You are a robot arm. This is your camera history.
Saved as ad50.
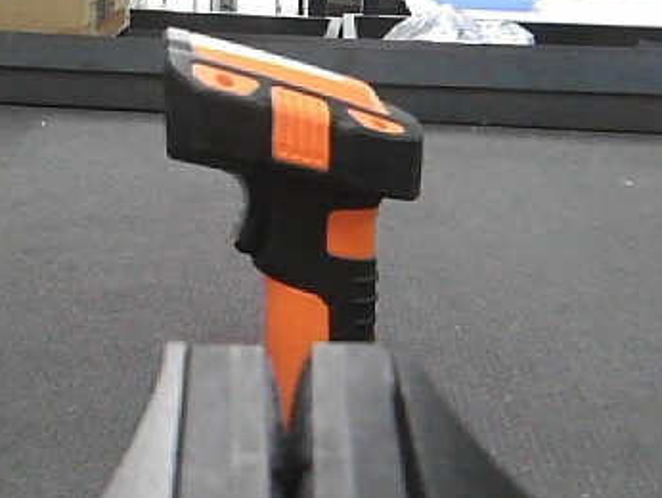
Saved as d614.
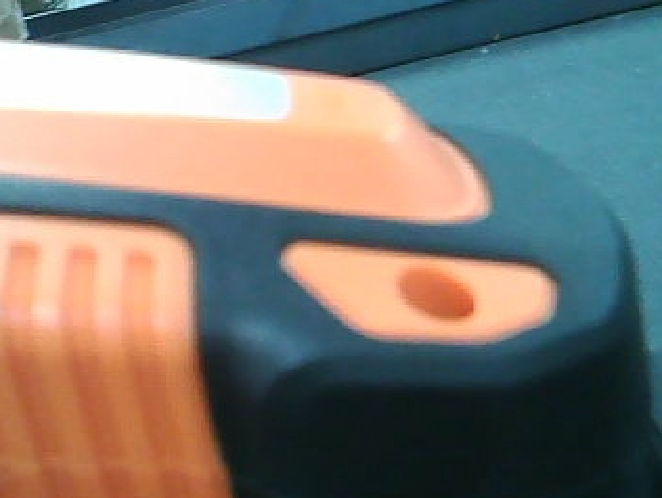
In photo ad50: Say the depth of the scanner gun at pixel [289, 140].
31.8 centimetres
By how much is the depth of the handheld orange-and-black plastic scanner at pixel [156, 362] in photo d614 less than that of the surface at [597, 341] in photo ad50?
47.8 centimetres
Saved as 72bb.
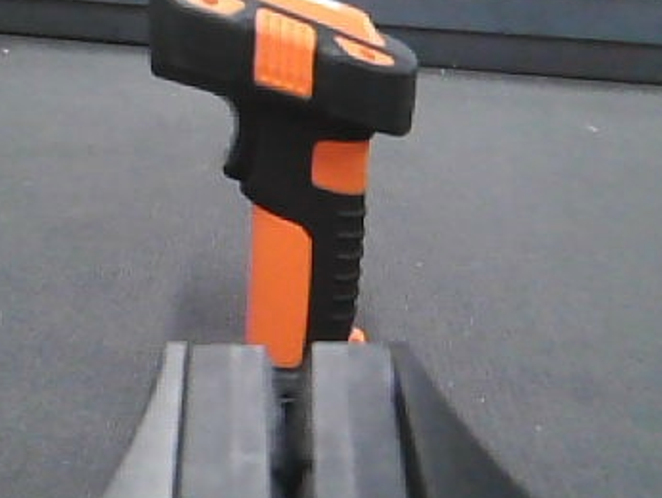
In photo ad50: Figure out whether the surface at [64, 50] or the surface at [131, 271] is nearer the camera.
the surface at [131, 271]
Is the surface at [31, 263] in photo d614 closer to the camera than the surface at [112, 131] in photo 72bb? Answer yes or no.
yes
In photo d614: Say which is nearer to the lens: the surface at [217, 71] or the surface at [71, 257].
the surface at [71, 257]
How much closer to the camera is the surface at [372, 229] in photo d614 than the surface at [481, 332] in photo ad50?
47.4 centimetres
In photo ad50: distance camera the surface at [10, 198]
71.2 centimetres
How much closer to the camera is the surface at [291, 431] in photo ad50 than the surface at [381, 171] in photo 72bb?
58.0 centimetres
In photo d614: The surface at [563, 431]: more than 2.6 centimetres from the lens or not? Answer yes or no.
yes
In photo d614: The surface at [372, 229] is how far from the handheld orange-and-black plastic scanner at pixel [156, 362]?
1.9 centimetres
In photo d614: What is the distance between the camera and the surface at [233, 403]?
6.2 centimetres
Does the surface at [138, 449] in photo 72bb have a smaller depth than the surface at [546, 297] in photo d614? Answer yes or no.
no
